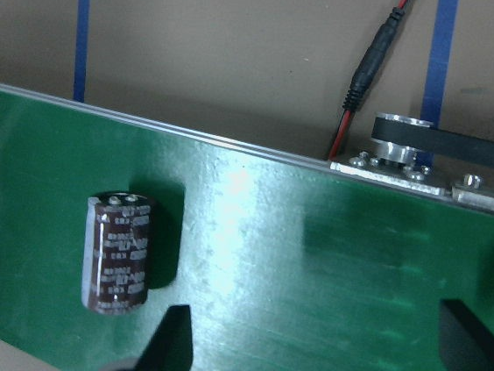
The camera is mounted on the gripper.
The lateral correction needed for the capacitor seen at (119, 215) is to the left.
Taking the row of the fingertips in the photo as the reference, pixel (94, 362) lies below it.
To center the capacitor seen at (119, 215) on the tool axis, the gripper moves 8.6 cm to the left and 3.2 cm up.
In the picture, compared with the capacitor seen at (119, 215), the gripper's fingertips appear lower.
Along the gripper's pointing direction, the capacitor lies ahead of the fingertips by 2.6 cm.
